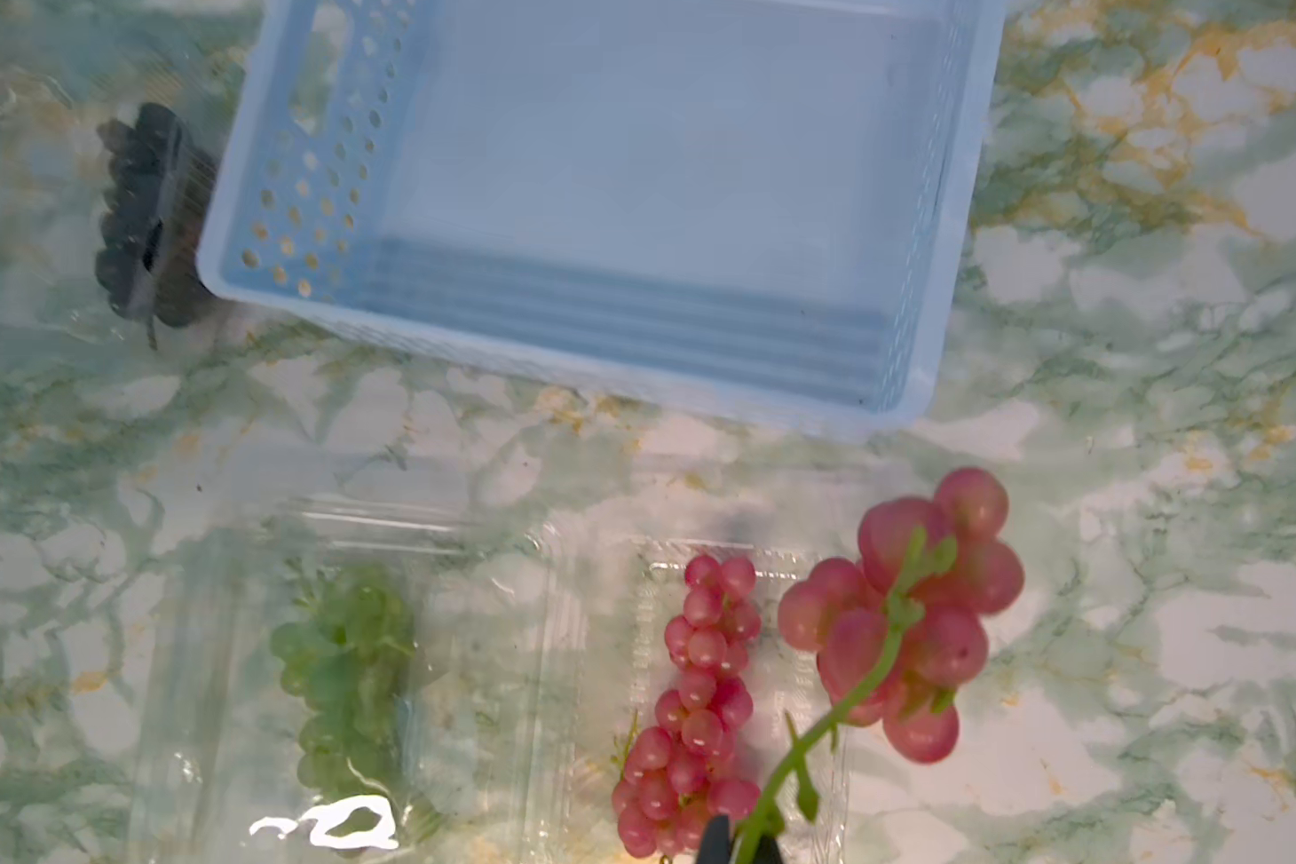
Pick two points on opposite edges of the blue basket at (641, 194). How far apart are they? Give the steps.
Actual size ≈ 35.0 cm
Opposite edges: (245, 86), (966, 221)
Size in pixels = √((966 − 245)² + (221 − 86)²) = 734 px
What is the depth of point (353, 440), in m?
0.350
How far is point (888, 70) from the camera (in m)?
0.341
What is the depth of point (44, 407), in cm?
37.3
